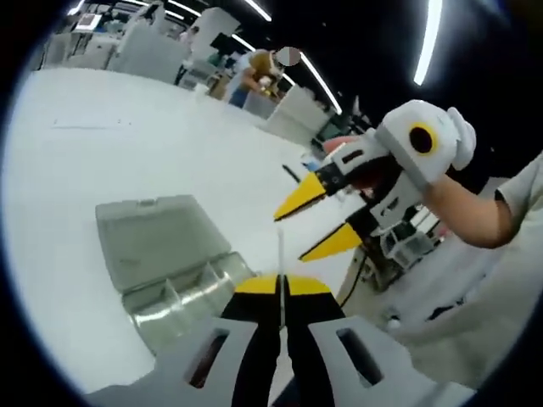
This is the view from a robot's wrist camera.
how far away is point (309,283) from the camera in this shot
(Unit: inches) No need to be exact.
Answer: Estimated at 4 inches.
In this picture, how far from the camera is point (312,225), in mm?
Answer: Around 533 millimeters.
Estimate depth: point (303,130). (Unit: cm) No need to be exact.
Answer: About 146 centimeters.
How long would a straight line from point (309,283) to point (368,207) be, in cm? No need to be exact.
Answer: Straight line: 9 centimeters.
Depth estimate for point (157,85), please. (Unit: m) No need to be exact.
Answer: About 0.61 meters from the camera.
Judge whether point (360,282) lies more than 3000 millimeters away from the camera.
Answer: No.
